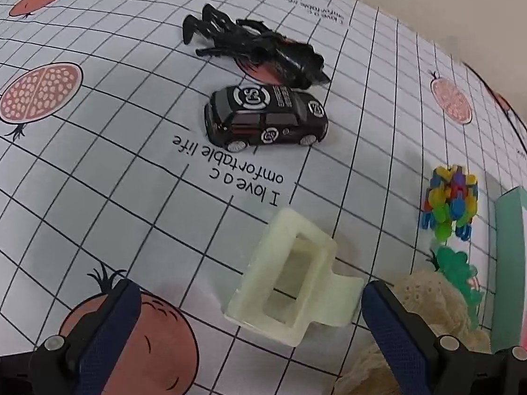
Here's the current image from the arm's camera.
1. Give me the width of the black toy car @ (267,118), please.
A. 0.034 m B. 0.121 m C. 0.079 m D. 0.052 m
A
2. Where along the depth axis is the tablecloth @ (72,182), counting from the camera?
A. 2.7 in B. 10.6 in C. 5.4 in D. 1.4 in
C
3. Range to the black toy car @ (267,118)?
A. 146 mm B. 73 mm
A
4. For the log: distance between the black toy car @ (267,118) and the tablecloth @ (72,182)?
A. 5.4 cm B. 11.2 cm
B
